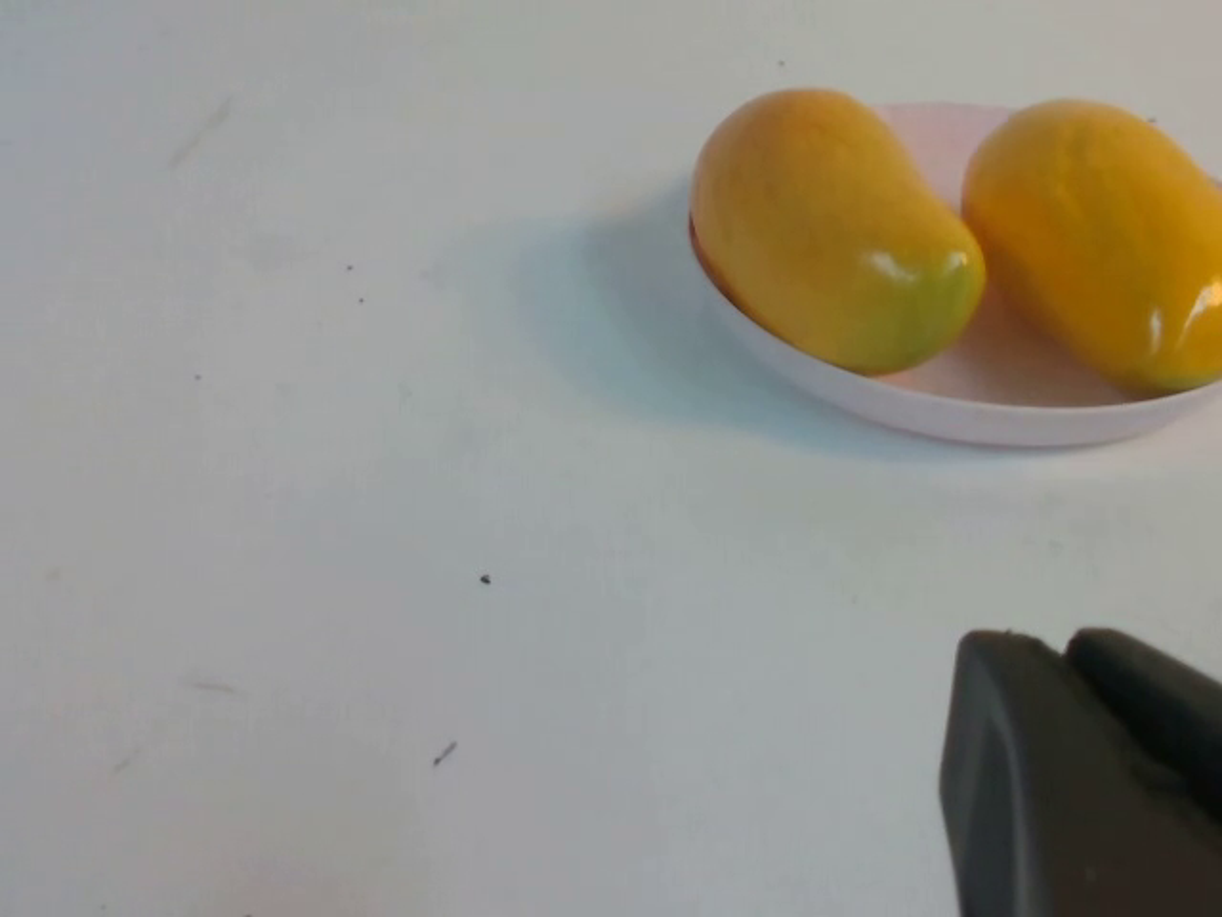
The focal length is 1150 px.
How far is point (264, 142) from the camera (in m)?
0.45
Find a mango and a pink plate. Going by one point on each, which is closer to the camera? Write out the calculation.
Mango: at (825, 237), depth ≈ 29.9 cm
Pink plate: at (1003, 386), depth ≈ 33.2 cm
Depths: 29.9 < 33.2
Answer: mango
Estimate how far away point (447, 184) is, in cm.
43.1
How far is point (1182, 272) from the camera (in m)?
0.29
